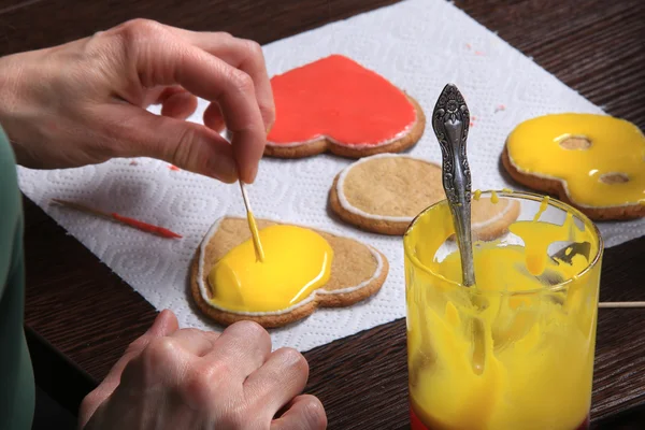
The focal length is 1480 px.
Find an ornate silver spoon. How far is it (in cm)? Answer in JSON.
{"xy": [456, 168], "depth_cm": 55.9}
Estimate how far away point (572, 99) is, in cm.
77.6
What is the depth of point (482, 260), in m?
0.579
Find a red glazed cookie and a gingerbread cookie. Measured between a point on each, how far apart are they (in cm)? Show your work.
Red glazed cookie: pixel (340, 111), depth: about 78.2 cm
Gingerbread cookie: pixel (268, 301), depth: about 66.6 cm
Gap in the image plane: about 10.0 cm
Depth gap = 78.2 - 66.6 = 11.6 cm
Straight-line distance = sqrt(gap in the image plane^2 + depth gap^2) = sqrt(10.0^2 + 11.6^2) = 15.3 cm
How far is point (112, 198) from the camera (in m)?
0.748
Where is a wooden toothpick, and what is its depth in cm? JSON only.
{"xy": [119, 219], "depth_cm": 73.2}
